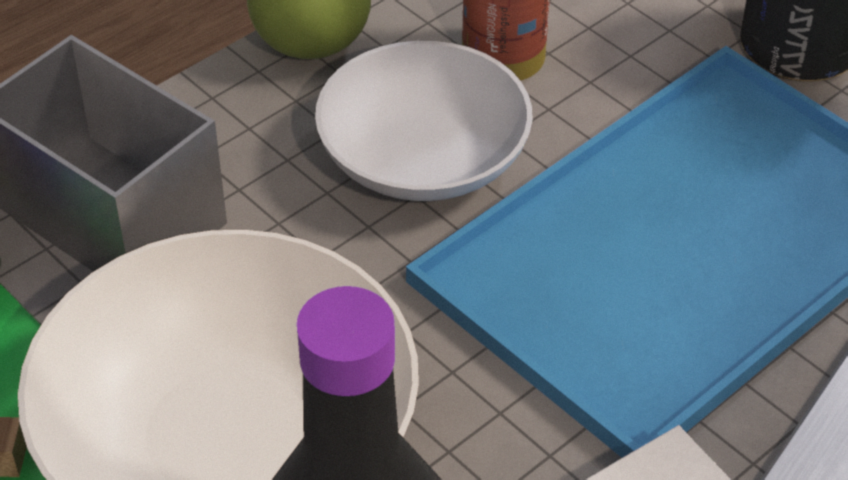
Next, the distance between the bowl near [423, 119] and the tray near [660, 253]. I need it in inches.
6.6

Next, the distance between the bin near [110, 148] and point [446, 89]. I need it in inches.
7.9

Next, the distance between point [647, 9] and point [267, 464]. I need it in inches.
16.4

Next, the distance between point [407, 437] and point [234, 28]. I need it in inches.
48.0

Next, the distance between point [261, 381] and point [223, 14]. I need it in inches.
47.5

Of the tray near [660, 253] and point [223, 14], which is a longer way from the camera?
point [223, 14]

